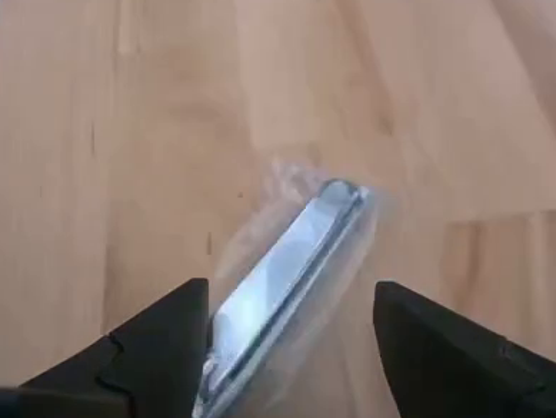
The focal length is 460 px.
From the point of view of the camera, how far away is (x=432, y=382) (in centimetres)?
7.9

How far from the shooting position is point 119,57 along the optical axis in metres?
0.170

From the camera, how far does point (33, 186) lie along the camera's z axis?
0.144m

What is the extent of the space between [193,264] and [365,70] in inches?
3.41

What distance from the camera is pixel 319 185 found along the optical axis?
0.137 meters

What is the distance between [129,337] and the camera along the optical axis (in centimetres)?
7.2

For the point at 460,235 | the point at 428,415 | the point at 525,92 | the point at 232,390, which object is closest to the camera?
the point at 428,415

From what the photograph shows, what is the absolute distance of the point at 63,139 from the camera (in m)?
0.153

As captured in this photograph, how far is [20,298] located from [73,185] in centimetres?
3.8

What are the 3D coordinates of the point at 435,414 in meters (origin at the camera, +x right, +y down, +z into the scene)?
(0.026, 0.035, 0.078)

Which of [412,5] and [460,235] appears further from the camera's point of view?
[412,5]

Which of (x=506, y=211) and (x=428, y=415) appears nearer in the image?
(x=428, y=415)

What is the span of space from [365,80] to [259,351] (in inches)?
3.75

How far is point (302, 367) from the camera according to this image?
0.371ft

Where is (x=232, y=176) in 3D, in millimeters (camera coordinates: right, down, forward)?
(-14, -10, 141)

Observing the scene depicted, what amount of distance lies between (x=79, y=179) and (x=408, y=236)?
10.1cm

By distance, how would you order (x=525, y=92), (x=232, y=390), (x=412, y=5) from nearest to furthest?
1. (x=232, y=390)
2. (x=525, y=92)
3. (x=412, y=5)

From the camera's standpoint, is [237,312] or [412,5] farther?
[412,5]

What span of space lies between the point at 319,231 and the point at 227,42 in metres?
0.087

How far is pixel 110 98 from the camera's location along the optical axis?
0.161 meters

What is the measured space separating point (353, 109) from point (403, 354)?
0.280ft

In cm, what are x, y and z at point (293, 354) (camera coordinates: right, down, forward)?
(0.4, 3.6, 11.5)

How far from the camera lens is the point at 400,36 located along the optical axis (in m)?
0.165
